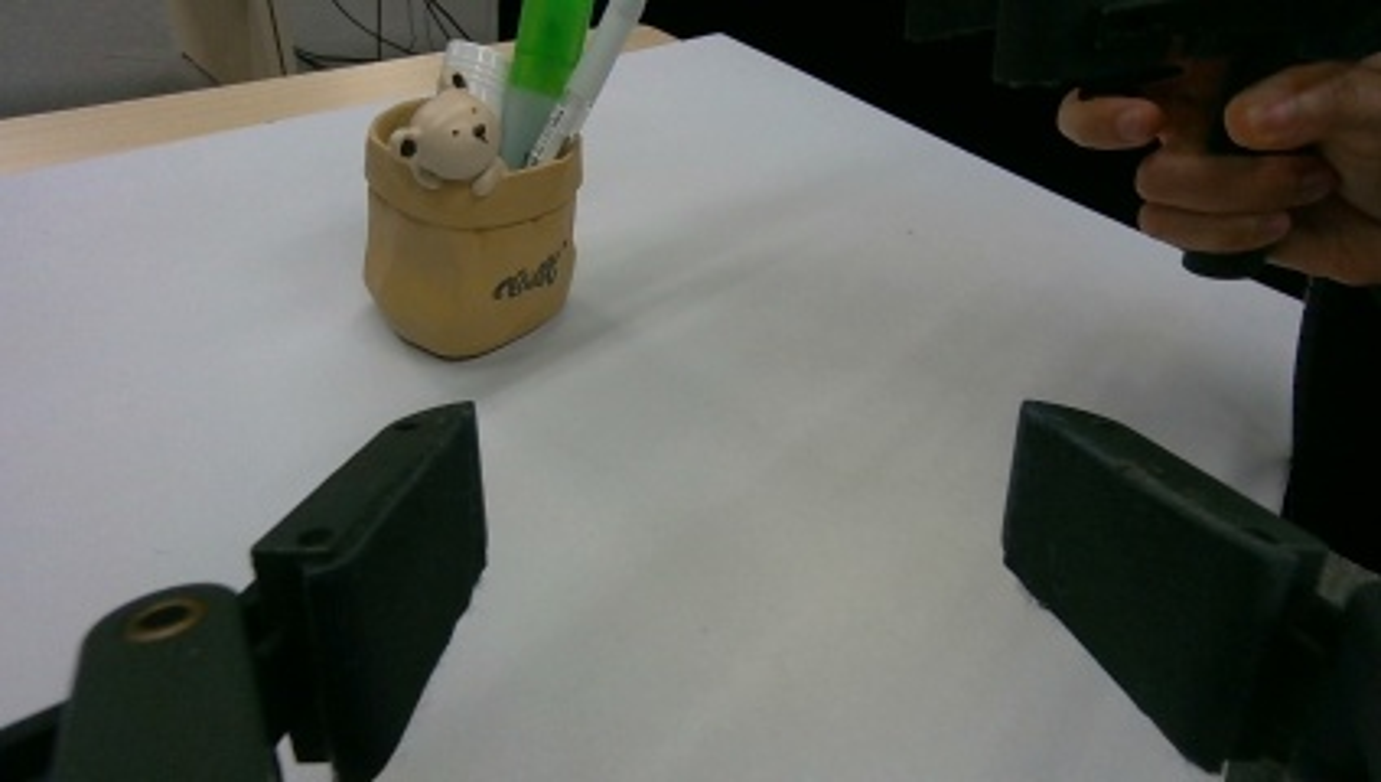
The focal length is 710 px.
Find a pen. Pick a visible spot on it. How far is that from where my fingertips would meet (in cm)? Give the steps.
Where the fingertips would meet: at (750, 438), depth ≈ 11.4 cm
Pen: at (539, 86), depth ≈ 25.6 cm
Forward = object depth - fingertip depth = 25.6 - 11.4 = 14.2 cm
Right of the fingertips ≈ -6.4 cm
Down from the fingertips ≈ -11.8 cm
Distance = √(forward² + right² + down²) = √(14.2² + (-6.4)² + (-11.8)²) = 19.5 cm
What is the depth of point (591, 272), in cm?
34.1
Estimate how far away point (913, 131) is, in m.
0.560
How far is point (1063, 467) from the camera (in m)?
0.086
